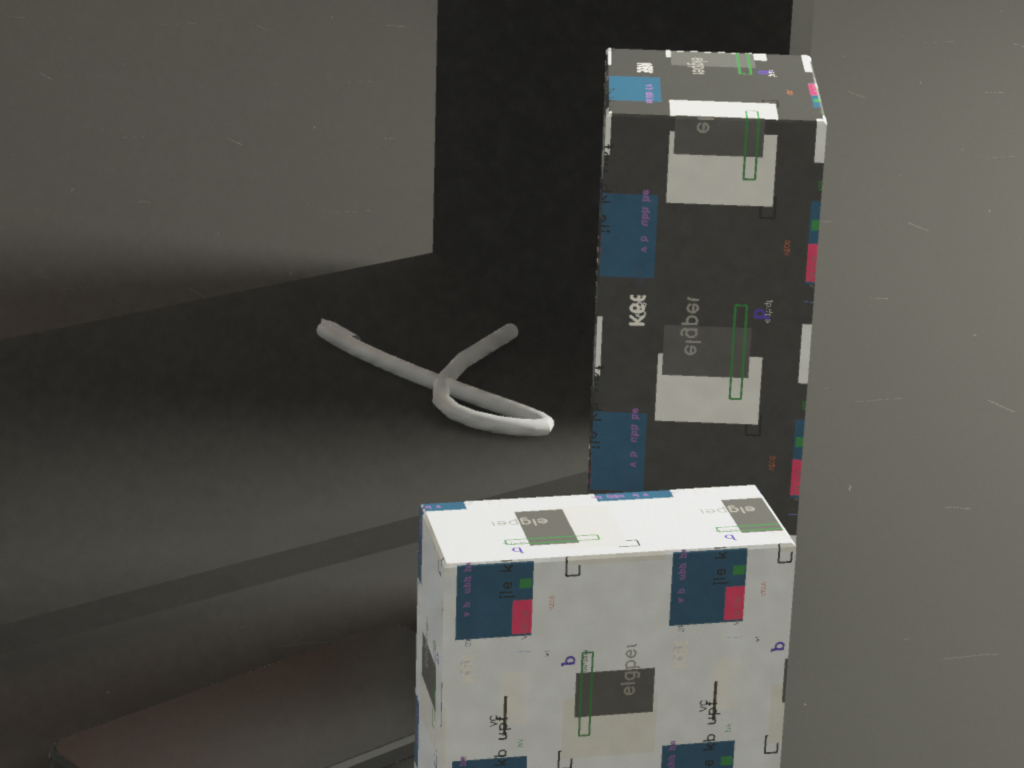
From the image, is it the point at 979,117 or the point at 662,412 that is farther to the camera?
the point at 979,117

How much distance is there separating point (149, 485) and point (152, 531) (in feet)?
0.13

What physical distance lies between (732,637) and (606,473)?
0.777 ft

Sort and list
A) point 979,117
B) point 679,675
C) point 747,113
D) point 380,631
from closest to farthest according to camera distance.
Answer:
point 679,675 → point 747,113 → point 380,631 → point 979,117

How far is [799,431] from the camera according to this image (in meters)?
0.92

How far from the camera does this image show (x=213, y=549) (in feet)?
3.34

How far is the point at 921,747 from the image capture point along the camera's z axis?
3.023 feet

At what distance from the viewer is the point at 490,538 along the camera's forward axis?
687mm

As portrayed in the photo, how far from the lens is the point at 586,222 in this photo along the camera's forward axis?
3.986 ft

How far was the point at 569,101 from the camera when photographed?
1208 mm

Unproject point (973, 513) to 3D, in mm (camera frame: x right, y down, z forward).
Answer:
(179, 50, 1093)

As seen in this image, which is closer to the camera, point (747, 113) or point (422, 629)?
point (422, 629)

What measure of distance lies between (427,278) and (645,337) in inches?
15.27

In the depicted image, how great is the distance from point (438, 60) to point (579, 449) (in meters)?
0.25

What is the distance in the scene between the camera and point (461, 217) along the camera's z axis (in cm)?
129.6

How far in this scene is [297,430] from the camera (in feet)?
3.68

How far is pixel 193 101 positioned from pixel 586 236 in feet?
1.40

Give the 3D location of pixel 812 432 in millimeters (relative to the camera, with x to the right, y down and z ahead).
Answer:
(124, 20, 1163)

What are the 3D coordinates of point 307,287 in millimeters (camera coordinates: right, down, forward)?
(-92, -44, 1273)

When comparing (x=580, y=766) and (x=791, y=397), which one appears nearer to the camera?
(x=580, y=766)

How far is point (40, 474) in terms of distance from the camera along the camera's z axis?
3.527 ft

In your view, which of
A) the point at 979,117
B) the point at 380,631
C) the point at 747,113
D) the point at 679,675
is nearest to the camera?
the point at 679,675

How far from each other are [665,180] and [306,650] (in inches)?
8.35
